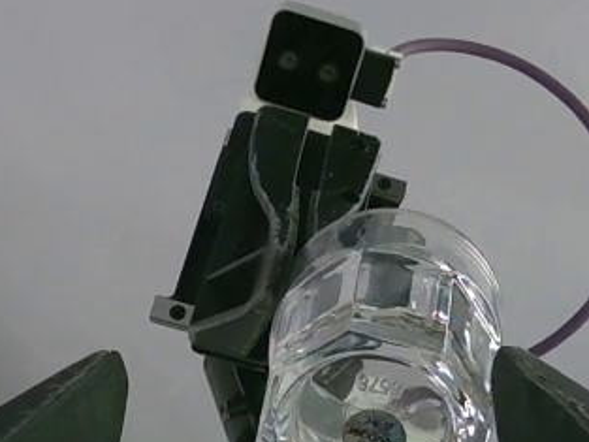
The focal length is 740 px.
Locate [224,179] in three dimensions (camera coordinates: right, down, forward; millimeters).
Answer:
(-28, -16, 297)

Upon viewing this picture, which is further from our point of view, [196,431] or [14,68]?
[196,431]

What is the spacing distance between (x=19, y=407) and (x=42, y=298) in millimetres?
780

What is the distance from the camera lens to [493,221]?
0.84 metres

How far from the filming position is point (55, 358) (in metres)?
0.86

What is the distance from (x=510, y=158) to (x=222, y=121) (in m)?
0.32

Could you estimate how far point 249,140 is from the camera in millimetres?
301

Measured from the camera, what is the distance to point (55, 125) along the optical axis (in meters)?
0.81

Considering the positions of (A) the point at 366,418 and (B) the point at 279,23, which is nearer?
(A) the point at 366,418

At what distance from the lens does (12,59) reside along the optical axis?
802 millimetres

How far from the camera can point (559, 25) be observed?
2.642ft

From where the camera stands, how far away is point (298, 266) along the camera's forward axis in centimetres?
20.2

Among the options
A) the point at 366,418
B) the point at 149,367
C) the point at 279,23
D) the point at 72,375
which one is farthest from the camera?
the point at 149,367

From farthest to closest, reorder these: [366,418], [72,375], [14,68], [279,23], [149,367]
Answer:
[149,367] > [14,68] > [279,23] > [366,418] > [72,375]

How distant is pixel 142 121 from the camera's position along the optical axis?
81.5 cm

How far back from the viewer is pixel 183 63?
0.81 metres

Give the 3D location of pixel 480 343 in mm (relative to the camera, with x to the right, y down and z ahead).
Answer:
(41, 27, 160)

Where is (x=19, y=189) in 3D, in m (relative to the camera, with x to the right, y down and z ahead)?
(-0.306, -0.035, 0.824)

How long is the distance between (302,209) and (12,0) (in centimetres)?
65.1

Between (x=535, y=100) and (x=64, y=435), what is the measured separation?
0.79 m

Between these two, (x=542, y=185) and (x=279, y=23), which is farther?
(x=542, y=185)

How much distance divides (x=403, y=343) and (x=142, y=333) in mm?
746

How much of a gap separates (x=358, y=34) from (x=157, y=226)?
1.821 ft
